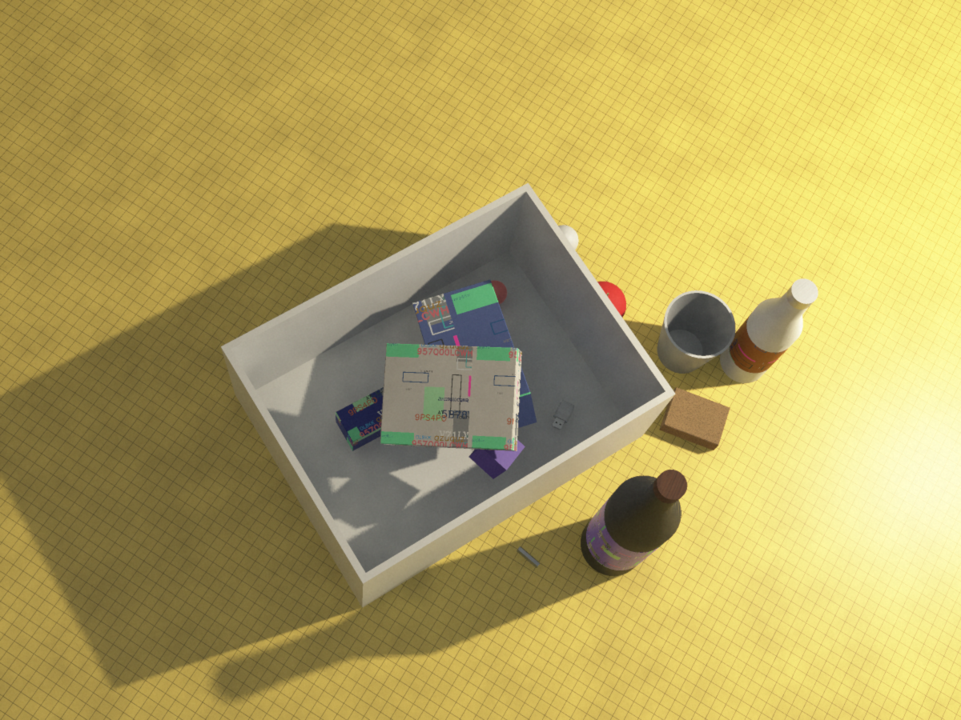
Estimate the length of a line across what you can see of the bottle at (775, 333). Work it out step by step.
True span: about 5.8 cm
Endpoints: (752, 312), (789, 346)
Span in the image = sqrt((789 - 752)^2 + (346 - 312)^2) = 50 px
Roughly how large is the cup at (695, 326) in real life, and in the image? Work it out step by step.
True span: about 10.2 cm
Endpoints: (657, 351), (728, 306)
Span in the image = sqrt((728 - 657)^2 + (351 - 306)^2) = 84 px
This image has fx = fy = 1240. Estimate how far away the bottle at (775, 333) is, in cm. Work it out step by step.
Depth = focal length * true span / span in the image = 1240 * 5.8 / 50 = 143.8 cm
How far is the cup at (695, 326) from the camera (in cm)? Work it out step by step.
Depth = focal length * true span / span in the image = 1240 * 10.2 / 84 = 150.6 cm
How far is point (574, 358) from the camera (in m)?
1.552
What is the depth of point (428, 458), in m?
1.491
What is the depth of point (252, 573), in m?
1.428
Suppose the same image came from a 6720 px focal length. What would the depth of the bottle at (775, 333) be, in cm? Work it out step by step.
Depth = focal length * true span / span in the image = 6720 * 5.8 / 50 = 779.5 cm
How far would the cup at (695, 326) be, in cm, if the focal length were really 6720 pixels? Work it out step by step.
Depth = focal length * true span / span in the image = 6720 * 10.2 / 84 = 816.0 cm
